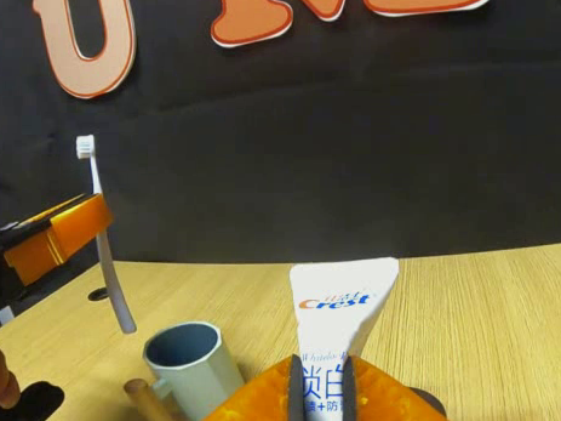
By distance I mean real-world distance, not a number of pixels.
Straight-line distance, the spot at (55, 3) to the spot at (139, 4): 26 centimetres.
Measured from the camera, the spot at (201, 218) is 68 centimetres away.
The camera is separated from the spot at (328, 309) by 16 centimetres.
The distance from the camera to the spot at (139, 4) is 52 centimetres.
